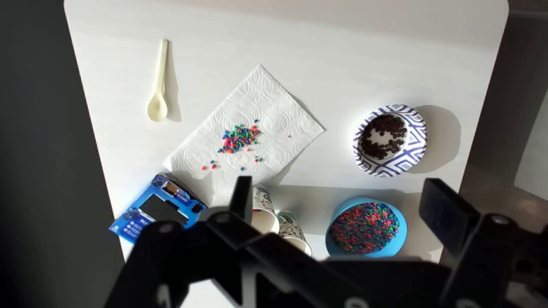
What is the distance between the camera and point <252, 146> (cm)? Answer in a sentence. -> Seen from the camera, point <252, 146> lies at a depth of 63.3 centimeters.
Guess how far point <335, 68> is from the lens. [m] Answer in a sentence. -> From the viewpoint of this photo, point <335, 68> is 0.579 meters away.
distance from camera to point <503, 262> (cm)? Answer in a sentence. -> The distance from the camera to point <503, 262> is 8.5 centimeters.
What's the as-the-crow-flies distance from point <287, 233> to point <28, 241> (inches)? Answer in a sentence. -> A straight line from point <287, 233> to point <28, 241> would be 52.0 inches long.
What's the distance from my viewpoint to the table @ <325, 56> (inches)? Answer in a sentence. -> The table @ <325, 56> has a depth from the camera of 22.4 inches.
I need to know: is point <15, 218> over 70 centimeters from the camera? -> yes
